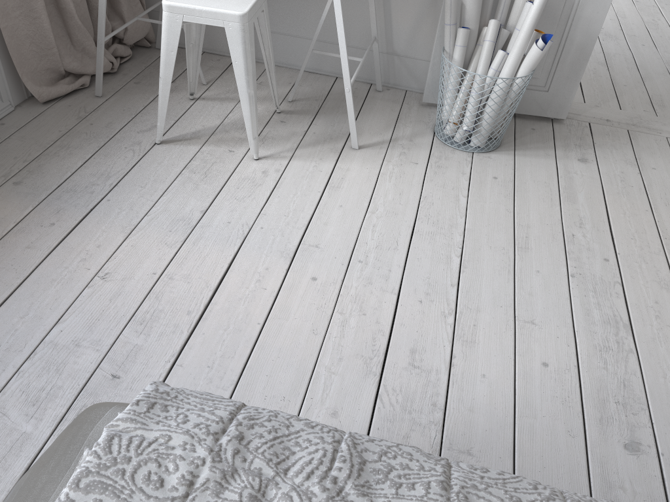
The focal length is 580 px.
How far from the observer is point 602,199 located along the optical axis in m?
2.24

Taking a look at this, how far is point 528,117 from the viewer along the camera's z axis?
2709 millimetres

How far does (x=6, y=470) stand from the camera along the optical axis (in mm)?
1236

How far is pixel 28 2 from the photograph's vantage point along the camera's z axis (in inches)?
85.6

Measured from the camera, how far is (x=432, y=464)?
721 millimetres

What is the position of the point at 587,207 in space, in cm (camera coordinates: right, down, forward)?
(95, -16, 219)

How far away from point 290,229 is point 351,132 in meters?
0.59

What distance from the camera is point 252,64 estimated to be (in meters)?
2.05

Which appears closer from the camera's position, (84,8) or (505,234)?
(505,234)

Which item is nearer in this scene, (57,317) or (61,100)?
(57,317)

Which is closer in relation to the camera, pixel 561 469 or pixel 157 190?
pixel 561 469

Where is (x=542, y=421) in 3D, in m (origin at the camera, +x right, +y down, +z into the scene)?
(0.52, 0.43, 1.45)

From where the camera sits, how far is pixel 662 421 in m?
1.49

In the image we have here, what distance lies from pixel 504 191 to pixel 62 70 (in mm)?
1886

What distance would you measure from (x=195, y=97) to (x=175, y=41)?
56 centimetres

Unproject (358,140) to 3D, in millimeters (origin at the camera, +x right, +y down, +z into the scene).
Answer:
(97, -453, 2413)

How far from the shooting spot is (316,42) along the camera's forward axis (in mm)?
2783

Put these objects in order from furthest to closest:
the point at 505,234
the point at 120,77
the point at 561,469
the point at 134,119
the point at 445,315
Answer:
the point at 120,77, the point at 134,119, the point at 505,234, the point at 445,315, the point at 561,469

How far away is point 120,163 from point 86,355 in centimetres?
89

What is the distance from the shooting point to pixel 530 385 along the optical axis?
1.54 metres

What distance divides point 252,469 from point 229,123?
1939 millimetres

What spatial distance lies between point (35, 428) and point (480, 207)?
5.13ft

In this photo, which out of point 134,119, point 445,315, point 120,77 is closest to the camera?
point 445,315
